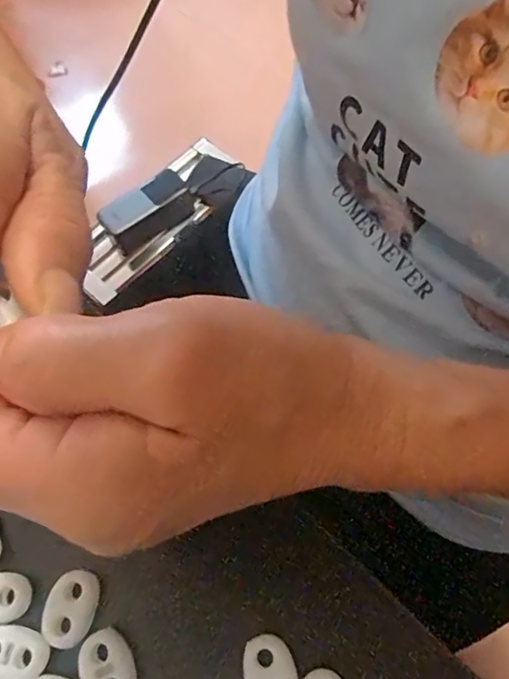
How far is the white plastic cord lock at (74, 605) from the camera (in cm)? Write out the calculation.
Endpoints: (82, 570), (57, 649)
Actual span ≈ 2.6 cm
Span in pixels = √((82 - 57)² + (649 - 570)²) = 83 px
Focal length ≈ 500 px
Distance from the camera = focal length · actual span / span in pixels = 500 · 2.6 / 83 = 15.7 cm
